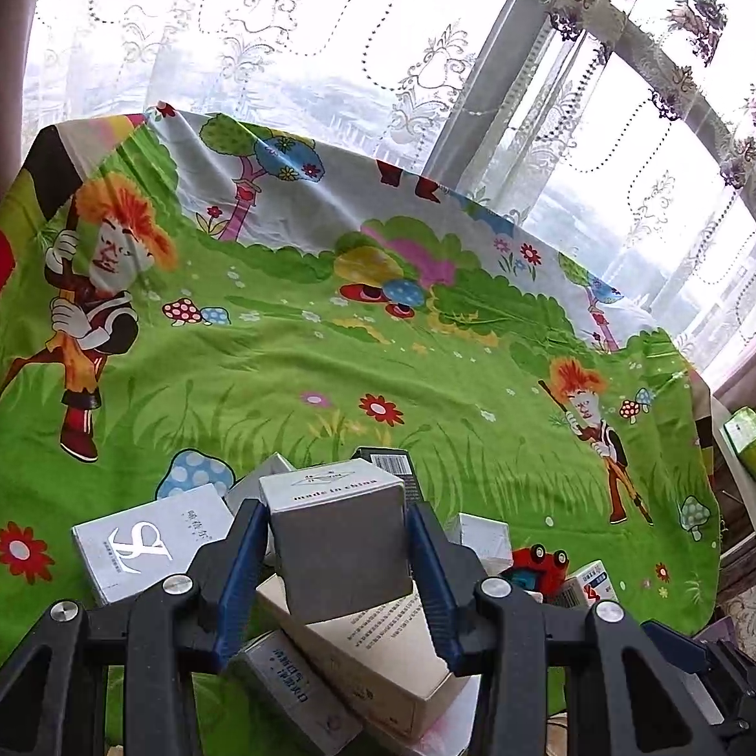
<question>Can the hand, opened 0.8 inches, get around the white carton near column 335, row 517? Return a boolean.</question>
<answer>false</answer>
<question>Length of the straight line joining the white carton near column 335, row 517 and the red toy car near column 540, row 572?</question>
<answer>roughly 9.0 inches</answer>
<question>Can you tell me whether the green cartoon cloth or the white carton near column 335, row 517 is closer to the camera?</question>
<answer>the white carton</answer>
